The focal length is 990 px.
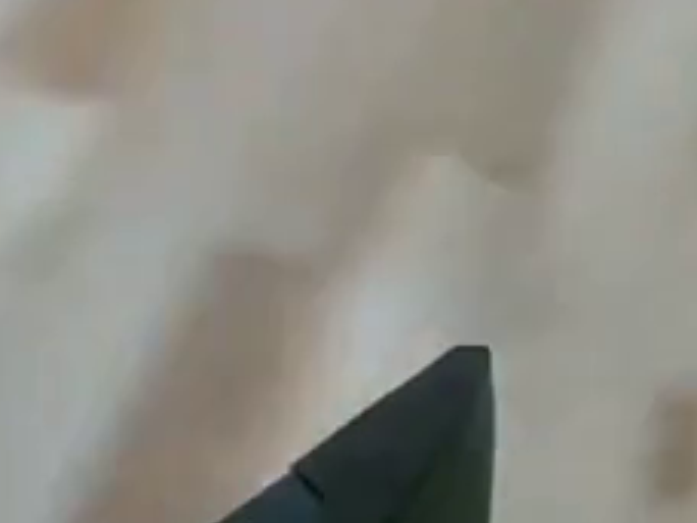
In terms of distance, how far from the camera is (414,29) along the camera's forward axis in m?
0.316

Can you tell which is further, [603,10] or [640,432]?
[603,10]

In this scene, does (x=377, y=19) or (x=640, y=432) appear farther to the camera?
(x=377, y=19)

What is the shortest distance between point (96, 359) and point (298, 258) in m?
0.059

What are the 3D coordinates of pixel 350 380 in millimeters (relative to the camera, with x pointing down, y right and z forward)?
(33, 2, 285)

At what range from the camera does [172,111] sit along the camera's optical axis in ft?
0.992

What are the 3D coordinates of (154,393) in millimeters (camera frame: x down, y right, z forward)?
(35, -49, 280)

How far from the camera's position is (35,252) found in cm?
28.9

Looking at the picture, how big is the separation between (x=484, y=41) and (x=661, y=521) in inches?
6.25

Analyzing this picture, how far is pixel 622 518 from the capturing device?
0.278 m

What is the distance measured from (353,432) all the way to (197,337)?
205 millimetres

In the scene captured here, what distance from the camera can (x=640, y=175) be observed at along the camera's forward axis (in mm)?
308

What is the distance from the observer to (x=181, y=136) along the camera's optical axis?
0.301 metres

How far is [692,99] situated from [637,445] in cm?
11.8

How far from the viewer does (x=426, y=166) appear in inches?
11.94

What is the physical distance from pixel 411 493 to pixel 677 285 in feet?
0.813

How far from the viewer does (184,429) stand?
27.9cm

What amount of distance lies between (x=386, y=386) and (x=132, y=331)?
2.73 inches

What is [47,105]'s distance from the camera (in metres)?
0.300

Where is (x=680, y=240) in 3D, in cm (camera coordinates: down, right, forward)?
(-0.7, 10.5, 30.3)
